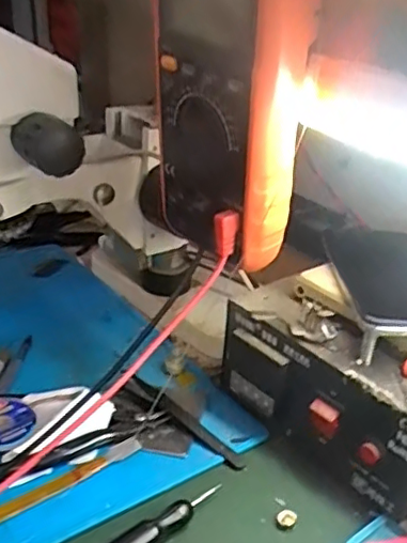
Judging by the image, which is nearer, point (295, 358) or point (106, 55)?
point (295, 358)

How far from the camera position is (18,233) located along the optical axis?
17.41 inches

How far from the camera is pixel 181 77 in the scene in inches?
13.83

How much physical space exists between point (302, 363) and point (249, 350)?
0.05 metres

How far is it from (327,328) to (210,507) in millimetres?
130

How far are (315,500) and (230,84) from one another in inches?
9.97

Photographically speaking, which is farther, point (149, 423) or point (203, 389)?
point (203, 389)

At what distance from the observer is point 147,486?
0.39 meters

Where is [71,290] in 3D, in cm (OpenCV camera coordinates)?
(-12.1, 1.8, 60.0)

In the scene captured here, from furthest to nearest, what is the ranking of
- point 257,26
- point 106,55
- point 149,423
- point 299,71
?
point 106,55 → point 149,423 → point 299,71 → point 257,26

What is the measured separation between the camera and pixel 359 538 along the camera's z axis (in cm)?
36.0

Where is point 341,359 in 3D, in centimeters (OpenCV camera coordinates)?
(8.4, 5.4, 37.9)

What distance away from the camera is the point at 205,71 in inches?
13.22

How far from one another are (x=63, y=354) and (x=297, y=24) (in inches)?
12.69

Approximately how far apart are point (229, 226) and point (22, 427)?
7.77 inches

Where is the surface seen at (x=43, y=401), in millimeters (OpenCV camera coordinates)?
(-108, 88, 438)

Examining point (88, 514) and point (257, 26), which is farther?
point (88, 514)

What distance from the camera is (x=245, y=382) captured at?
1.426 feet

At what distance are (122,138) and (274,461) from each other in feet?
0.91

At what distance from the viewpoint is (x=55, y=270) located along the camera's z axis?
635 mm

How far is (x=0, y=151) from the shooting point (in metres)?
0.40

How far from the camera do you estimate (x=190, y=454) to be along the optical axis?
41.7 centimetres

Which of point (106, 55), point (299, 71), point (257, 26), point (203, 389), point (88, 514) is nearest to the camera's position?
point (257, 26)
